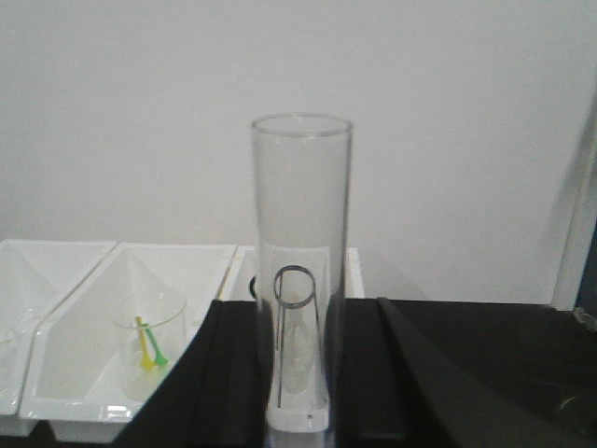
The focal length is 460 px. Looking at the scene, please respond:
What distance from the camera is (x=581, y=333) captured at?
0.61 m

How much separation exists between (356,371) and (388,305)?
2.6cm

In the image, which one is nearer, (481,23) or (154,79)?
(481,23)

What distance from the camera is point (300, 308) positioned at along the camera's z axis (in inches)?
3.93

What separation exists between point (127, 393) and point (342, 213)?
489mm

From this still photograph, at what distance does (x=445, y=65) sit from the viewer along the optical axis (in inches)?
22.25

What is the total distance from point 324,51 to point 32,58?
37.2 cm

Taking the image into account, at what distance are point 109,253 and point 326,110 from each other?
33.3 cm

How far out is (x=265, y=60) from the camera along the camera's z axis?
22.65 inches

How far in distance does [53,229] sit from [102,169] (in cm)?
12.6

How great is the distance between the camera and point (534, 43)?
1.804 ft

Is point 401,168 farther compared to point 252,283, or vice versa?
point 401,168

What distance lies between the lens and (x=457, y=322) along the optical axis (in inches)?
24.94

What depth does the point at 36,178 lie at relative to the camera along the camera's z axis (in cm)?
65.0

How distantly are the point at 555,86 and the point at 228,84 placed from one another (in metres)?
0.40

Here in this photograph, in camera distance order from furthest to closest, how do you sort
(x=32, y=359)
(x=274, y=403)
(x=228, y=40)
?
(x=228, y=40), (x=32, y=359), (x=274, y=403)

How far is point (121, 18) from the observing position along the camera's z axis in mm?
568

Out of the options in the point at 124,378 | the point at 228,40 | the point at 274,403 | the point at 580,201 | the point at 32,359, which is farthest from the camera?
the point at 580,201

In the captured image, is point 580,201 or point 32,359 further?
point 580,201

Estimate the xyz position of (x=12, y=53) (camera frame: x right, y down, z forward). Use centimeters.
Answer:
(-36.5, -20.0, 59.1)

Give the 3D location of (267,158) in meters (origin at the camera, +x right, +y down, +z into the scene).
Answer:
(-0.007, -0.011, 0.095)

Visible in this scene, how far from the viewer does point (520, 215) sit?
0.63 metres

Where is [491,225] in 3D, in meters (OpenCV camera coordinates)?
(0.263, 0.021, 0.635)
